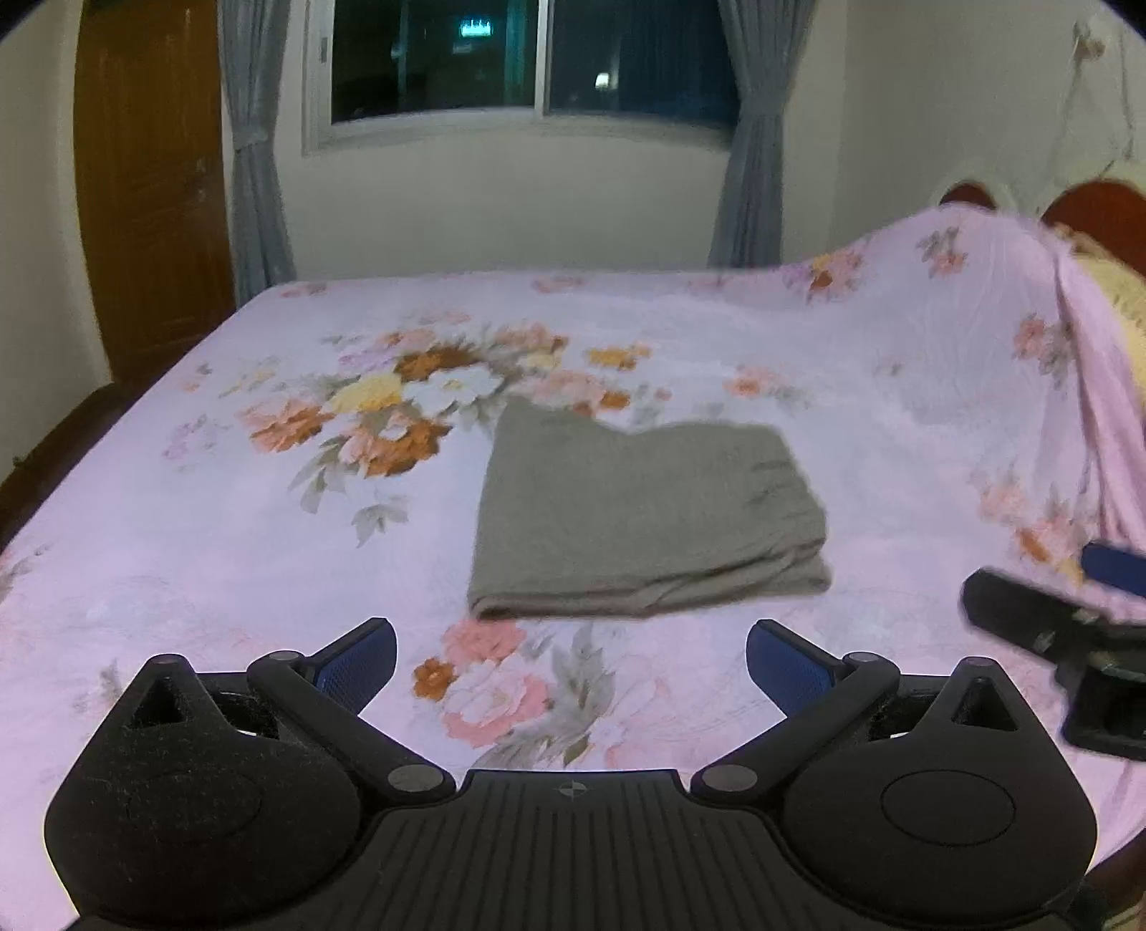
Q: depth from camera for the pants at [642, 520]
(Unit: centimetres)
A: 43.2 centimetres
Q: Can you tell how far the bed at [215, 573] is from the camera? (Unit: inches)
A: 15.8 inches
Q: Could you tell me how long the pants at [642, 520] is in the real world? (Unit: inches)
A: 11.5 inches
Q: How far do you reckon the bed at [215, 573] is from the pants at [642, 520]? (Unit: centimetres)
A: 38.3 centimetres
